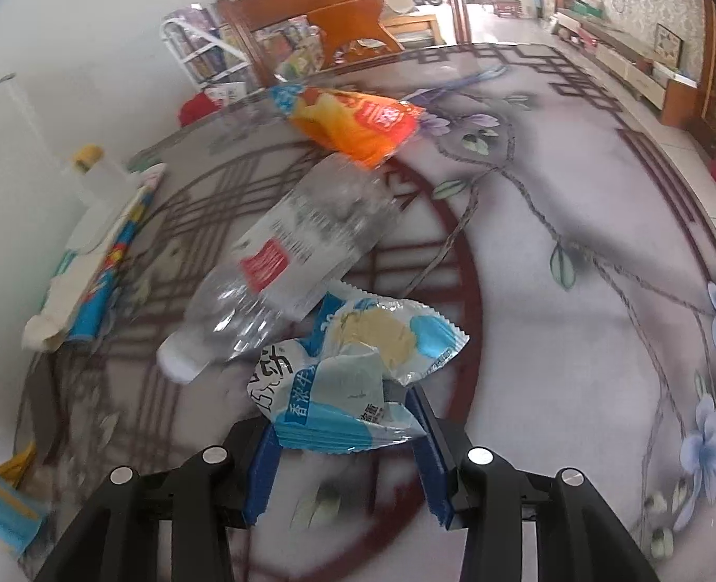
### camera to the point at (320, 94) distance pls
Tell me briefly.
Maybe 23.8 cm.

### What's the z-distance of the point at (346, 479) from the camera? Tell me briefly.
About 14.0 cm from the camera.

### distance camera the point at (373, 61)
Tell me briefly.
About 42.2 cm from the camera.

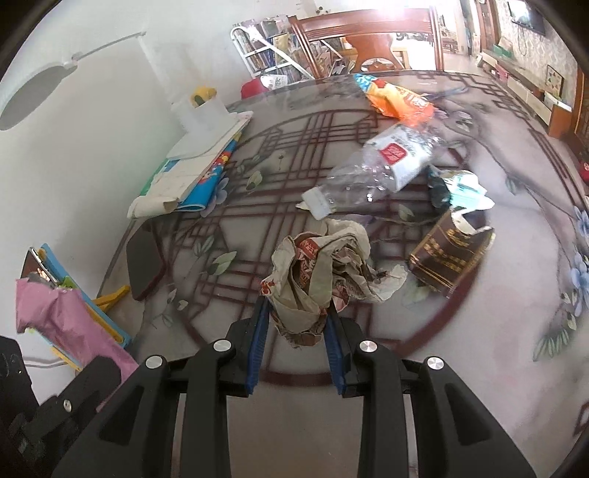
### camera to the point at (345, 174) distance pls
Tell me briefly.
Maybe 21.0 cm.

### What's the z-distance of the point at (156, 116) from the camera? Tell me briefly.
About 48.3 cm from the camera.

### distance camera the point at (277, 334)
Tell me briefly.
About 18.9 cm from the camera.

